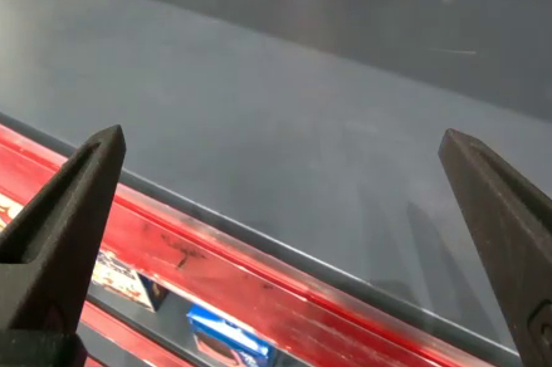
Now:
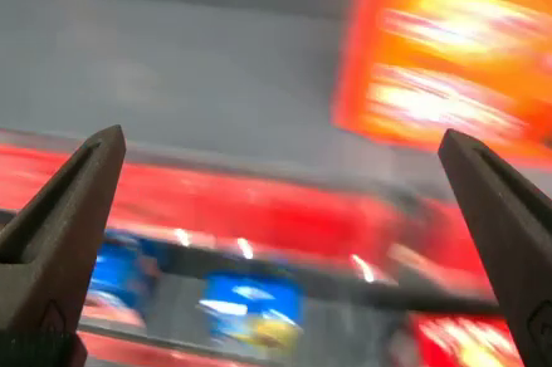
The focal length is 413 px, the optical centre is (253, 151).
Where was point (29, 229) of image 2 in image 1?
on the gripper
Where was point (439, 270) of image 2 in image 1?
out of view
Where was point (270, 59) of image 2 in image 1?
out of view
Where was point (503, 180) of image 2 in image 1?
on the gripper
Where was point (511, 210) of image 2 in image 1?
on the gripper
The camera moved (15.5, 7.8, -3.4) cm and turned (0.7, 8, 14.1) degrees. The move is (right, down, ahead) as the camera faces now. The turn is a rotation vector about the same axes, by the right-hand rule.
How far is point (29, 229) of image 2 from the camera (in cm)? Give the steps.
Match in image 1: it moves with the camera, so can't triangulate
Depth by eye ~ 8.4 cm
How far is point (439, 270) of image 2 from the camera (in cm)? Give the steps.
Match in image 1: out of view, so can't triangulate
Depth by eye ~ 21.6 cm
